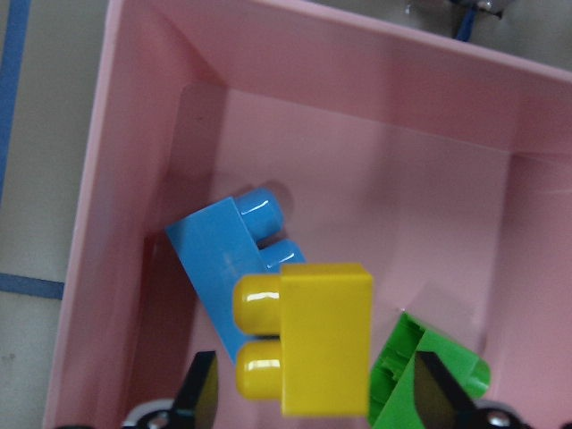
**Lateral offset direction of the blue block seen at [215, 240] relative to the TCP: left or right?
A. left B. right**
A

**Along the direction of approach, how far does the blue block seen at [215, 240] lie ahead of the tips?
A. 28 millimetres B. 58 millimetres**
B

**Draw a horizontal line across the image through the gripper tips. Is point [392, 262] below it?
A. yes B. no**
B

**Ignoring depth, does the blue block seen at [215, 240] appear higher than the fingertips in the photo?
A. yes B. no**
A

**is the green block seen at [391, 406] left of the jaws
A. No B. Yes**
A

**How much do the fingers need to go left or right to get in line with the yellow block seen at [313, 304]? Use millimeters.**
3 millimetres to the left

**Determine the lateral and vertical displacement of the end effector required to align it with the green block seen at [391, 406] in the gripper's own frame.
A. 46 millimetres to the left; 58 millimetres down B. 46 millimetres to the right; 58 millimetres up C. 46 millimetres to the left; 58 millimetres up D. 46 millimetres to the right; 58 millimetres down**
D

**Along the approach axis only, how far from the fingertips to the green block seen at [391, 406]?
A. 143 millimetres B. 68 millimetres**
B

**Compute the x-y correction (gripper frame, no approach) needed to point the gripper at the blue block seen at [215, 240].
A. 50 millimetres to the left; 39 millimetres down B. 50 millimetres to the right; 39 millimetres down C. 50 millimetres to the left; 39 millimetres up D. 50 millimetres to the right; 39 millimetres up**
C

